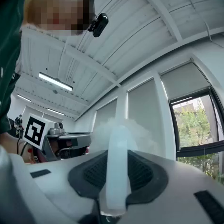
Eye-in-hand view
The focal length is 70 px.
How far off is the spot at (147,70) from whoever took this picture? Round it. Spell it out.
one hundred twenty-three centimetres

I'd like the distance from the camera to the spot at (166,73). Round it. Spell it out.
one hundred six centimetres

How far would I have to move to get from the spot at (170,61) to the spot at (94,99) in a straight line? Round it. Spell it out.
two hundred fifty-two centimetres

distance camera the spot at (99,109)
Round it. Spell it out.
two hundred eighty-seven centimetres

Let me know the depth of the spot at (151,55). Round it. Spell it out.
one hundred one centimetres

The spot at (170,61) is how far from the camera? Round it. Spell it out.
eighty-seven centimetres

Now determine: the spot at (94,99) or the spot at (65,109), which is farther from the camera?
the spot at (65,109)

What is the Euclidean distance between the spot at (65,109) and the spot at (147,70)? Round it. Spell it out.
four hundred forty-six centimetres

